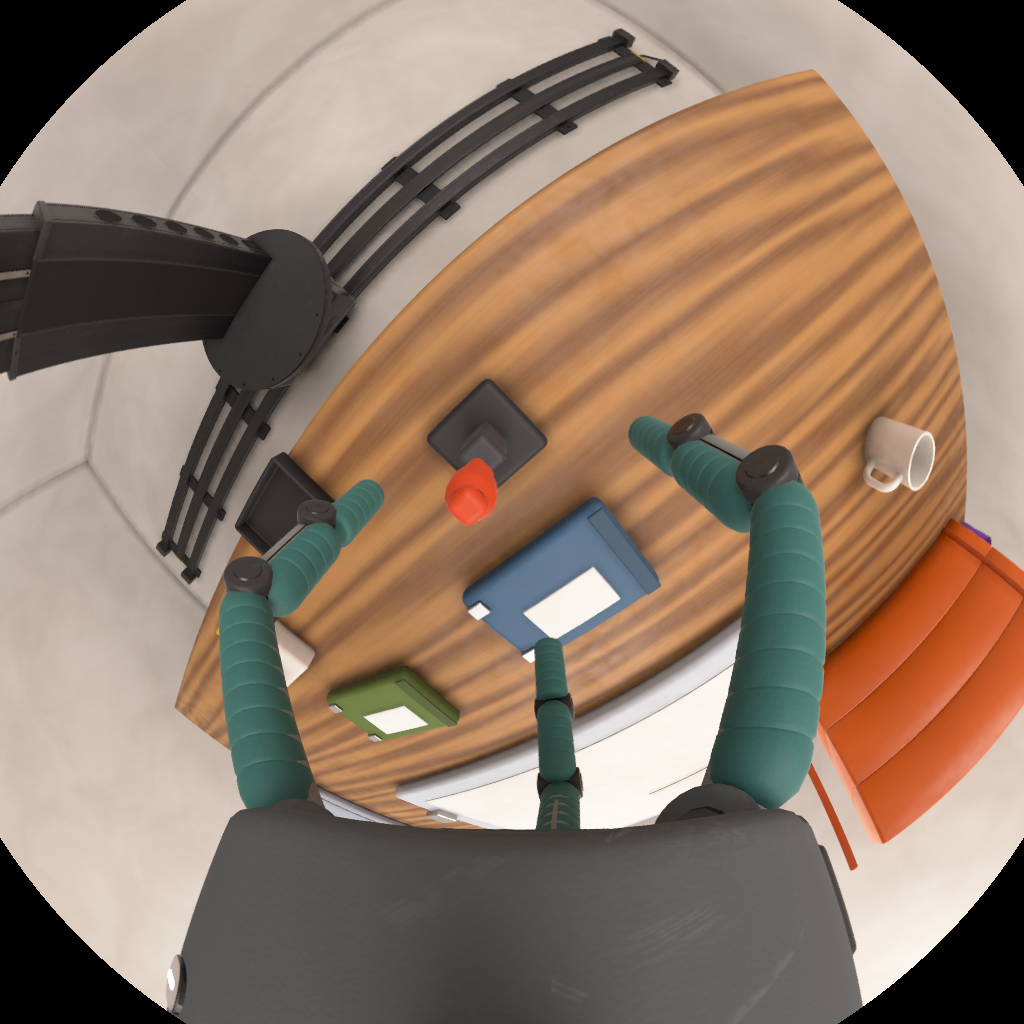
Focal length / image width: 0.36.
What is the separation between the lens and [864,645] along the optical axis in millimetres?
426

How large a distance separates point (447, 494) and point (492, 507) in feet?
0.081

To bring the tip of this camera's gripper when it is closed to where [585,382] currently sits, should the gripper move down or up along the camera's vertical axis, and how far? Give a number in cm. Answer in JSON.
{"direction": "up", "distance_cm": 12.5}

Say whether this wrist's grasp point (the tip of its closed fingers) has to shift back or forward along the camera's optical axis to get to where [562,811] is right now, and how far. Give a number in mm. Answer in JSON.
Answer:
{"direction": "back", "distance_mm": 70}

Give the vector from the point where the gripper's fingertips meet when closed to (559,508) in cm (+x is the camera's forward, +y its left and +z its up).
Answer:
(18.9, -4.3, 1.4)

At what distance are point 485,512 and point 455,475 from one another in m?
0.028

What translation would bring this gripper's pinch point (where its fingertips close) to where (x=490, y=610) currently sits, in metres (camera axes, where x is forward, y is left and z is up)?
(0.207, 0.026, -0.092)

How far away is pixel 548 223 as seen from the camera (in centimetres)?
24.4

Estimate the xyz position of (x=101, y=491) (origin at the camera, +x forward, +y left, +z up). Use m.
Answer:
(1.081, 2.251, 0.112)

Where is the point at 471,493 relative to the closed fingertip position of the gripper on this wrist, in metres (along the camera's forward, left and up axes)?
(0.012, 0.024, 0.020)

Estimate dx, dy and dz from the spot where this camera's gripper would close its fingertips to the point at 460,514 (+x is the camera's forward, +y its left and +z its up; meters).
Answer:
(0.015, 0.029, 0.010)

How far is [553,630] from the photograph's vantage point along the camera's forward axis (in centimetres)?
38.5

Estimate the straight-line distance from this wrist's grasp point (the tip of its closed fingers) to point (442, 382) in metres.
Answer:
0.197

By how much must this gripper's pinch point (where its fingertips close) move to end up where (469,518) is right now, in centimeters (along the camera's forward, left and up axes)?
(1.6, 2.5, 0.8)

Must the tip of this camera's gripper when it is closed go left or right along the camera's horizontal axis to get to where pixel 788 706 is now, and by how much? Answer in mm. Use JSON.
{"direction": "right", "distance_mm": 33}

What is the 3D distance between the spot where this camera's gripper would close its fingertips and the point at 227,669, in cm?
12.9

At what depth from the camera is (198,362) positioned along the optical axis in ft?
3.013

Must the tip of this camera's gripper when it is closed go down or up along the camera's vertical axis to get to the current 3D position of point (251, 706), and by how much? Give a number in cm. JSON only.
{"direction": "down", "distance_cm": 2.7}

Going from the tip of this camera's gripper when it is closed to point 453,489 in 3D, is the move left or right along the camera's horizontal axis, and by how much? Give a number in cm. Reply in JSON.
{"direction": "left", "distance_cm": 3.4}

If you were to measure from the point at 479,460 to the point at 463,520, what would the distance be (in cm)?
5.4
